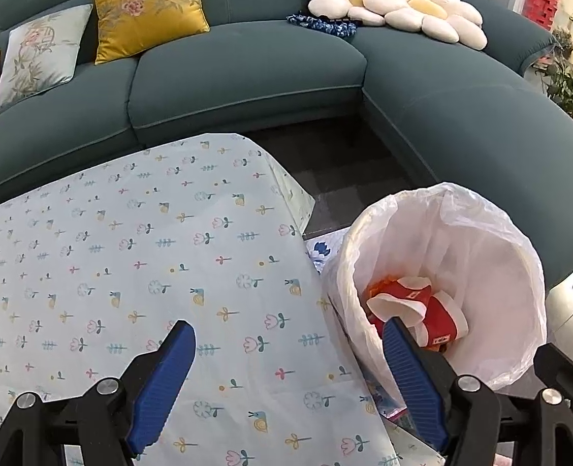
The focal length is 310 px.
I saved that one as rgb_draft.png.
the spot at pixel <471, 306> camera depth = 39.5 cm
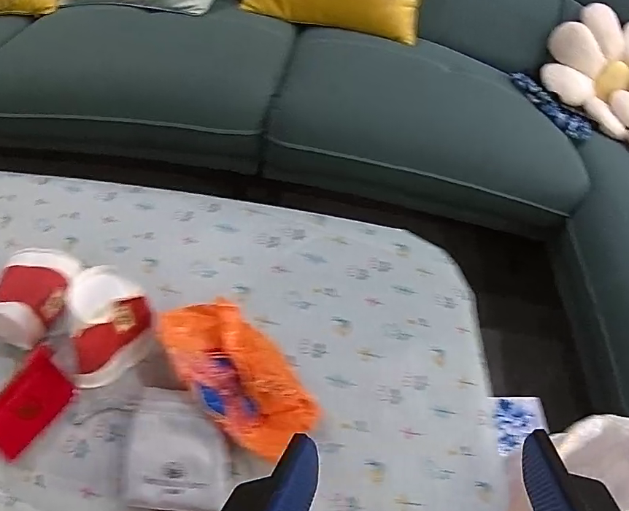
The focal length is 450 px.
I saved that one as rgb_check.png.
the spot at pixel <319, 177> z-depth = 88.8 cm
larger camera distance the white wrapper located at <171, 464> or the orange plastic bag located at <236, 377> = the orange plastic bag
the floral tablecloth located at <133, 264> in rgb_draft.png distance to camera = 32.7 cm
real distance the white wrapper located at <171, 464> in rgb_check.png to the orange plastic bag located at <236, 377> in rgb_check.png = 9.1 cm
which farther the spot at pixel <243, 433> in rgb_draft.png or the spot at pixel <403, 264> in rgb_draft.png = the spot at pixel <403, 264> in rgb_draft.png
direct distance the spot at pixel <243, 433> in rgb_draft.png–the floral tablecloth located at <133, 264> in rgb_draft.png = 21.8 cm
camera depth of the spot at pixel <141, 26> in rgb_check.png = 83.4 cm
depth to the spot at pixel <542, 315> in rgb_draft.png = 24.8 cm
